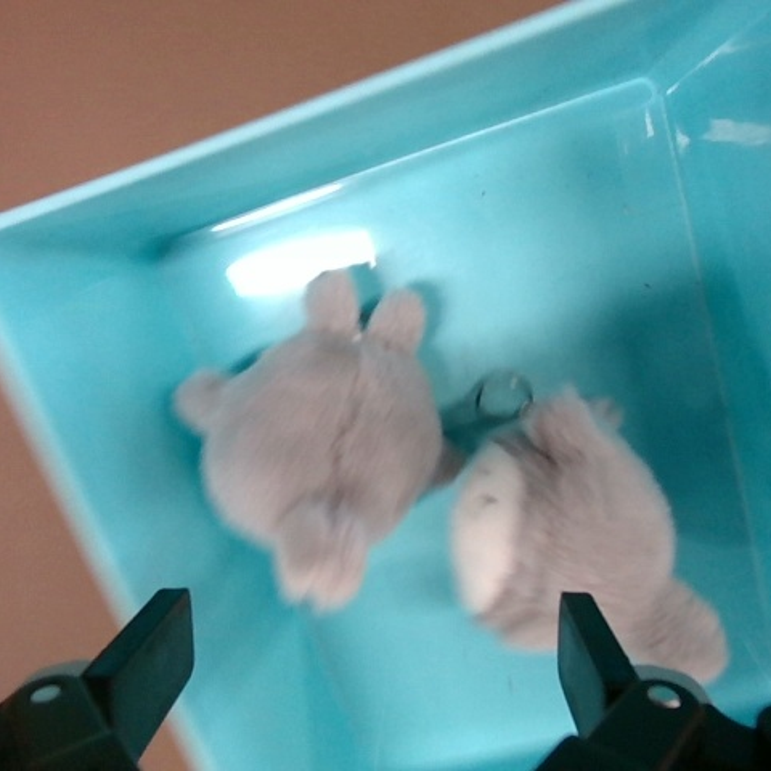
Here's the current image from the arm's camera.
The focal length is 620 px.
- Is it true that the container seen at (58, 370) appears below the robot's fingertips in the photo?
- No.
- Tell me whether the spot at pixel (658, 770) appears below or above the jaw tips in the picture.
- In the picture, the spot at pixel (658, 770) is below the jaw tips.
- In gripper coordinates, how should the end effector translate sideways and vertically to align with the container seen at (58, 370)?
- The gripper should go 4.1 in to the left and 2.6 in up.
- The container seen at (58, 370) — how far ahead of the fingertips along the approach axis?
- 1.6 in along the approach axis.
